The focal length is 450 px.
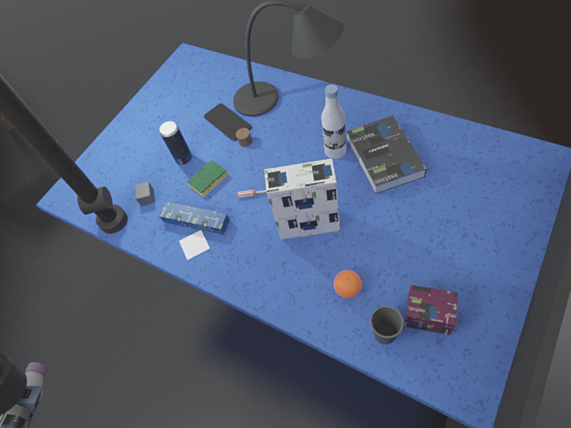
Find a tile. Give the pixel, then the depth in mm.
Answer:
(194, 245), 1177 mm

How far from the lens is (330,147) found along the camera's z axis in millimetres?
1226

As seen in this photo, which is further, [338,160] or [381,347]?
[338,160]

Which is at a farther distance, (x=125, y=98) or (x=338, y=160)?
(x=125, y=98)

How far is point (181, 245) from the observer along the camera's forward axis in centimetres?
118.2

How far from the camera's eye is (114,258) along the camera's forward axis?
84.28 inches

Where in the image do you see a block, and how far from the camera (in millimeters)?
(144,194), 1243 millimeters

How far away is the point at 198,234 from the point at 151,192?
0.197 meters

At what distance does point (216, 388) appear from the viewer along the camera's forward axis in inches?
69.48

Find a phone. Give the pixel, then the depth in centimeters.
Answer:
(226, 120), 138.7 centimeters

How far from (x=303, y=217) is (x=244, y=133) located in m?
0.376

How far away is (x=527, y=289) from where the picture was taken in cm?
100.2

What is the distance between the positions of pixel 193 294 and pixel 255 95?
98.1 centimetres

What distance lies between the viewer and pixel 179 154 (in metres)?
1.286

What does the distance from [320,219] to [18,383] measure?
68.1cm

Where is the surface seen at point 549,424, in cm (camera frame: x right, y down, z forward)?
(90.3, 72.1, 154.9)

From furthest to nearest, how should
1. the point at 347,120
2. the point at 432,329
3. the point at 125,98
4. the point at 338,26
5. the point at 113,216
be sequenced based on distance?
the point at 125,98 > the point at 347,120 > the point at 113,216 > the point at 338,26 > the point at 432,329

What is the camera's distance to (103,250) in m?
2.173

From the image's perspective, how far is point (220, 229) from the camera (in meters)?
1.158

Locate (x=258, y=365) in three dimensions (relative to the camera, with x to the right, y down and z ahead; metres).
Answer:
(-0.108, 0.598, 1.788)

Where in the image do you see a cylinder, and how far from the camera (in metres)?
(244,137), 1.301 metres
